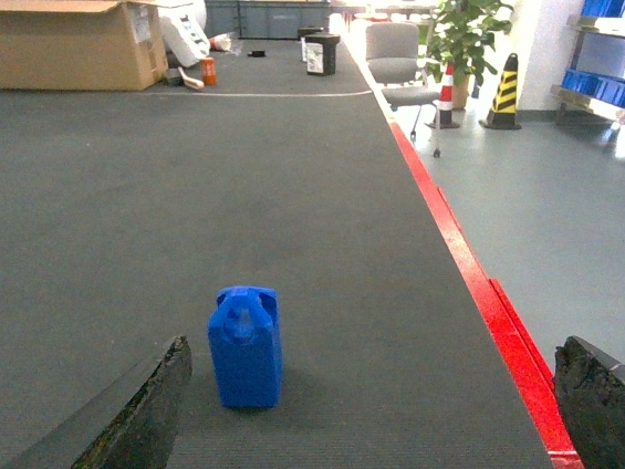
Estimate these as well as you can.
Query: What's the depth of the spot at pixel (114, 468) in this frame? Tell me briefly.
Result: From the viewpoint of this photo, the spot at pixel (114, 468) is 70 millimetres away.
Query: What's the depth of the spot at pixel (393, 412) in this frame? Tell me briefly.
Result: From the viewpoint of this photo, the spot at pixel (393, 412) is 335 millimetres away.
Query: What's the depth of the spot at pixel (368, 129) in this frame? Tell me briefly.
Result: From the viewpoint of this photo, the spot at pixel (368, 129) is 1051 millimetres away.
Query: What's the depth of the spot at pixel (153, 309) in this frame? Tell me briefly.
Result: From the viewpoint of this photo, the spot at pixel (153, 309) is 461 millimetres away.
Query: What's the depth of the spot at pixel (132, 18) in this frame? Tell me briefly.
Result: From the viewpoint of this photo, the spot at pixel (132, 18) is 1373 millimetres away.
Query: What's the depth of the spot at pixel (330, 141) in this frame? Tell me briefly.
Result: From the viewpoint of this photo, the spot at pixel (330, 141) is 979 millimetres away.
